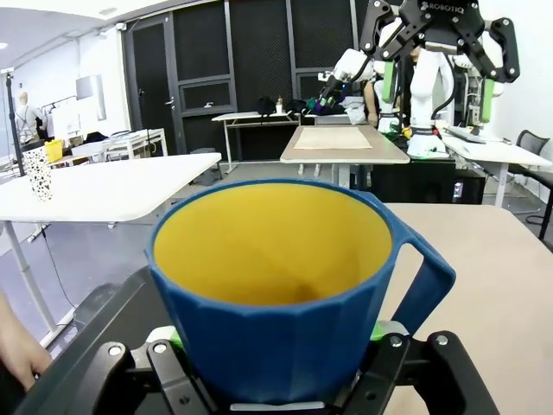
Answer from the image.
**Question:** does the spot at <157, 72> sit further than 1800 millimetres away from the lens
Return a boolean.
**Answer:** true

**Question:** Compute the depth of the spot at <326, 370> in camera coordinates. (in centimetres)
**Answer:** The spot at <326, 370> sits about 7.7 centimetres away.

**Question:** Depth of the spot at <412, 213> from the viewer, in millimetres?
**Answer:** Maybe 513 millimetres.

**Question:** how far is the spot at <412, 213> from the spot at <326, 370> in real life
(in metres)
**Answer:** Somewhere around 0.493 metres.

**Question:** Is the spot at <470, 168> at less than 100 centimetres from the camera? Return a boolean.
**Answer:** false

